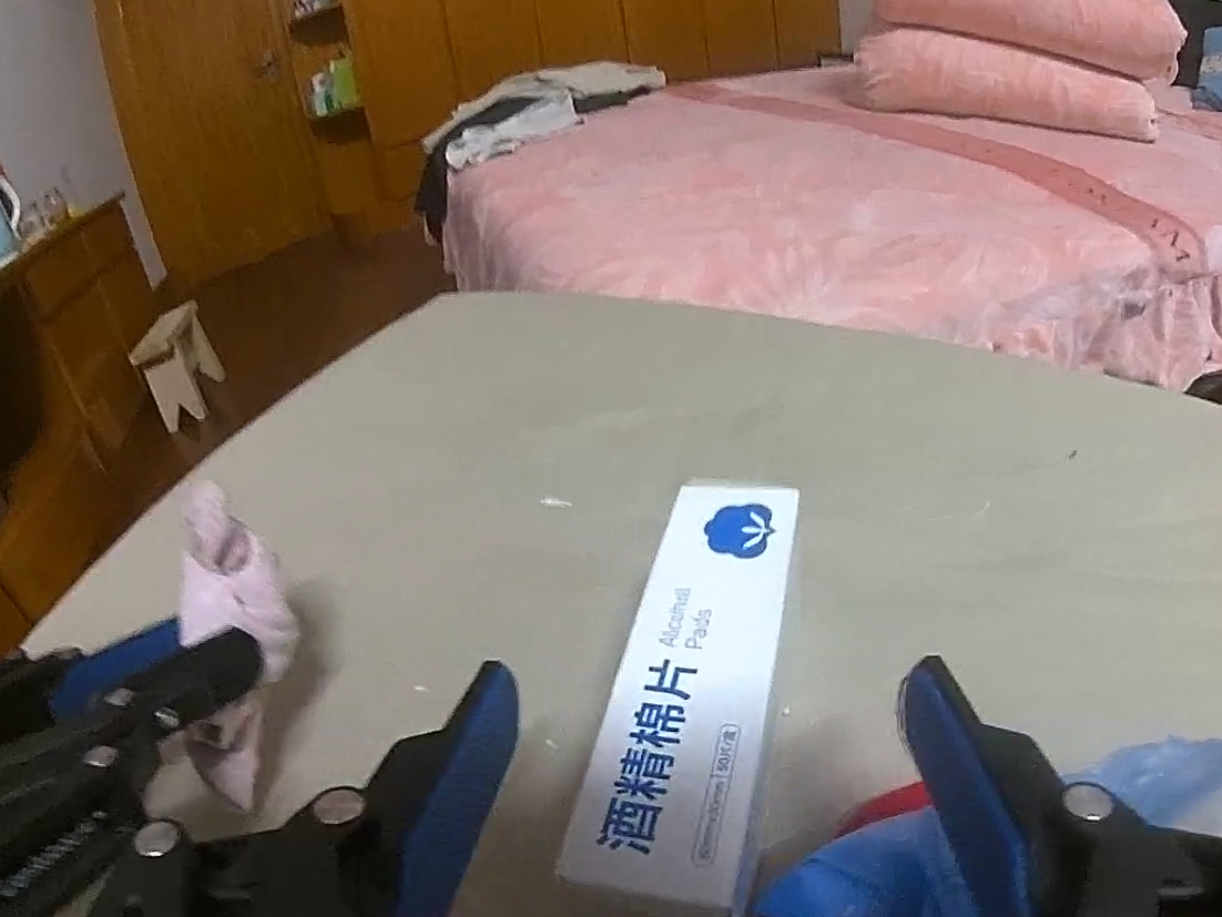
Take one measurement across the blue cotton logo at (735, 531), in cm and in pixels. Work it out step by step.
Actual span: about 1.6 cm
Edge pixels: (705, 534), (773, 529)
Span in the image = sqrt((773 - 705)^2 + (534 - 529)^2) = 68 px
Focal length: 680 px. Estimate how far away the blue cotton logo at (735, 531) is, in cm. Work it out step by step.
Distance = focal length * actual span / span in the image = 680 * 1.6 / 68 = 16.0 cm
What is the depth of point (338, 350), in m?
1.76
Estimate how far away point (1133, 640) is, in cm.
18.3
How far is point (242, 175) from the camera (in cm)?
251.8
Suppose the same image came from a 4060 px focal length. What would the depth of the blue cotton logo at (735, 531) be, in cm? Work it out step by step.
Distance = focal length * actual span / span in the image = 4060 * 1.6 / 68 = 95.5 cm
